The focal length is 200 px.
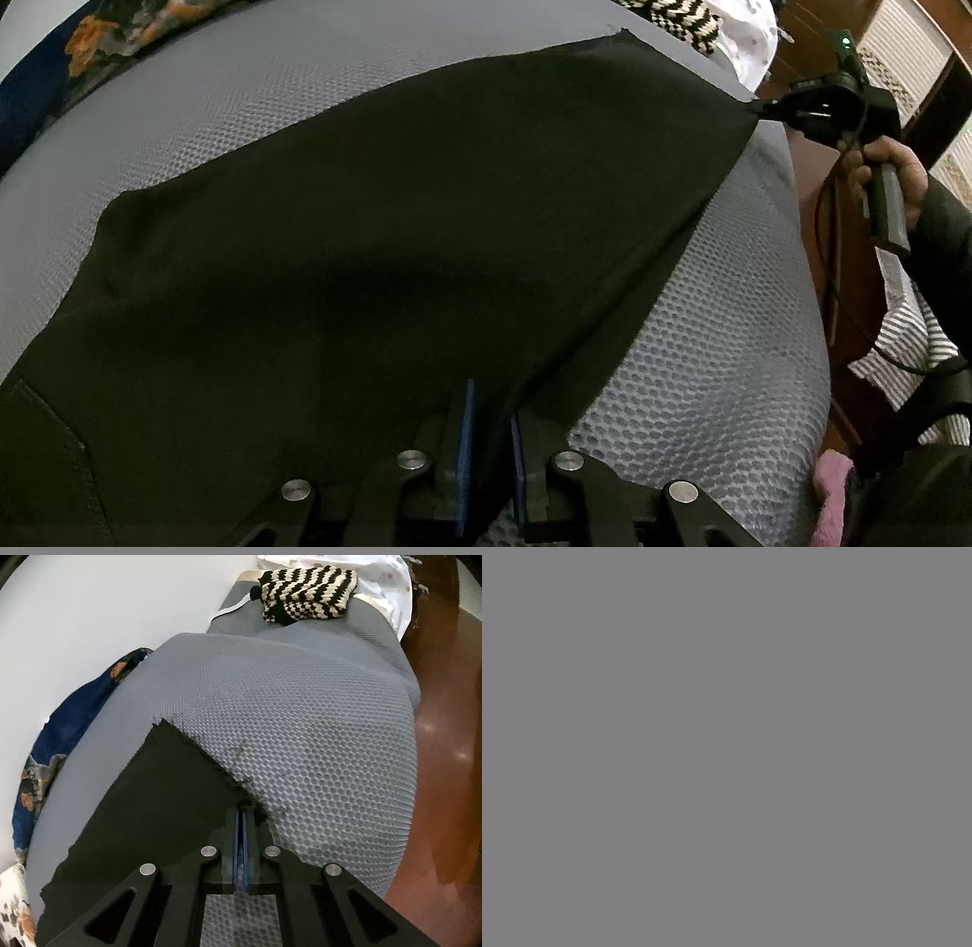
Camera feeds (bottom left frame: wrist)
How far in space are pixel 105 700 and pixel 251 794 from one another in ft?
1.668

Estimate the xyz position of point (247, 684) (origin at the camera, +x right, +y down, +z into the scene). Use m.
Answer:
(0.008, -0.078, 0.222)

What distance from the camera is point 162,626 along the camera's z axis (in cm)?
50.6

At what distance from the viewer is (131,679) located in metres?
0.419

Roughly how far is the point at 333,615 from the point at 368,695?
0.300m

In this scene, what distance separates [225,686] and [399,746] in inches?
7.88

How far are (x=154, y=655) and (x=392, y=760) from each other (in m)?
0.542

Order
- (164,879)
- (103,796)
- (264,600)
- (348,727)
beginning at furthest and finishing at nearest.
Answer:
(264,600) → (103,796) → (348,727) → (164,879)

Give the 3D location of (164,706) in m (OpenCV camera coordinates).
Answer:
(-0.113, -0.067, 0.273)

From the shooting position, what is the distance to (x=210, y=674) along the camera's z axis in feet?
0.872

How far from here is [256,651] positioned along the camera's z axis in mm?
256

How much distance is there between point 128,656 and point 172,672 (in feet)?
0.837

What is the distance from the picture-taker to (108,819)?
0.197 m

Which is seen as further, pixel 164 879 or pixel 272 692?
pixel 272 692

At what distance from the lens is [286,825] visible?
12.9cm

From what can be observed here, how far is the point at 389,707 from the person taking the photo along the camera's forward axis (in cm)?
13.9

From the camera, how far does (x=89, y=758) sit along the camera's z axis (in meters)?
0.322

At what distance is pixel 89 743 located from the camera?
35.6cm

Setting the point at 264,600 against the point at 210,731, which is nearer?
the point at 210,731

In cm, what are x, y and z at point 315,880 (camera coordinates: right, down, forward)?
(2.8, 4.9, 5.9)

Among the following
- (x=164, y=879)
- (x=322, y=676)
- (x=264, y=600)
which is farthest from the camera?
(x=264, y=600)

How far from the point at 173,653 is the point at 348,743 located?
404 mm
